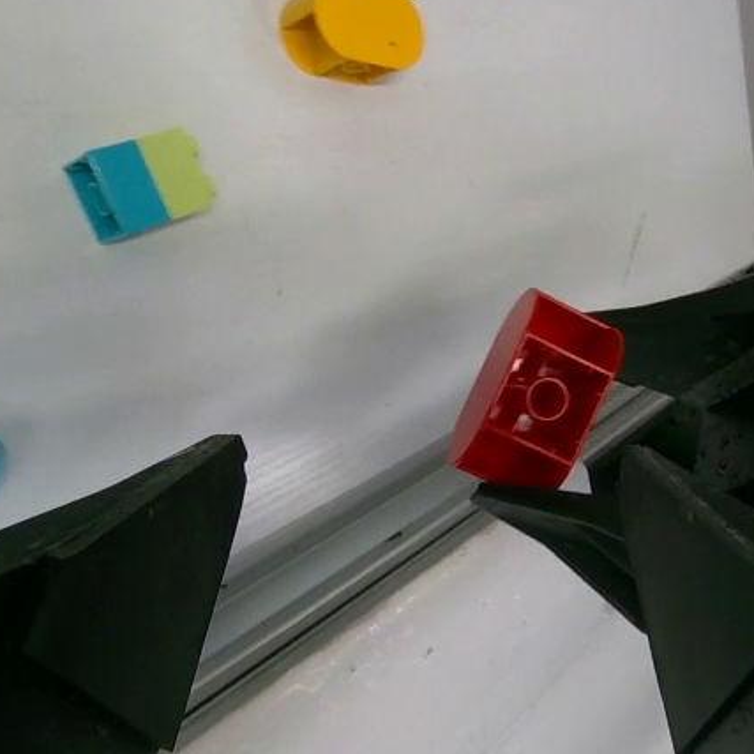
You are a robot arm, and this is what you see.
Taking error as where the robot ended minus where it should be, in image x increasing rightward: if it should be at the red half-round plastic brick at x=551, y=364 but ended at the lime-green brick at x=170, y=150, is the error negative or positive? Negative.
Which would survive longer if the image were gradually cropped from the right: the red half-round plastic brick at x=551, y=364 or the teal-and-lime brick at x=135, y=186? The teal-and-lime brick.
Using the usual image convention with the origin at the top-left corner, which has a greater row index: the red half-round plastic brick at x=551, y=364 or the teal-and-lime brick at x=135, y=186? The red half-round plastic brick.
